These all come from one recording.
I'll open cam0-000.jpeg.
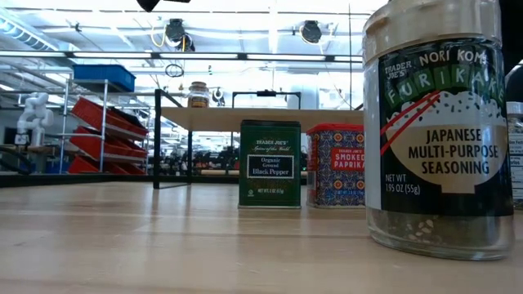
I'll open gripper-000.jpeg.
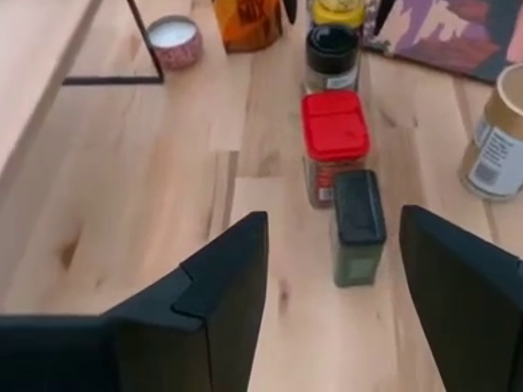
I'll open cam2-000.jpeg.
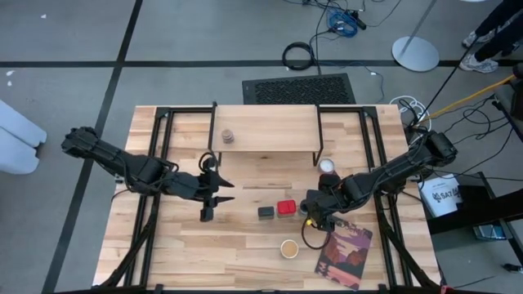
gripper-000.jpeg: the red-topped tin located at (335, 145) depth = 0.323 m
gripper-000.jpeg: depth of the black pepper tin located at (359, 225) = 0.284 m
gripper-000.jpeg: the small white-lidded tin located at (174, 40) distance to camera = 0.475 m
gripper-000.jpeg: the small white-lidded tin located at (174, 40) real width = 0.054 m
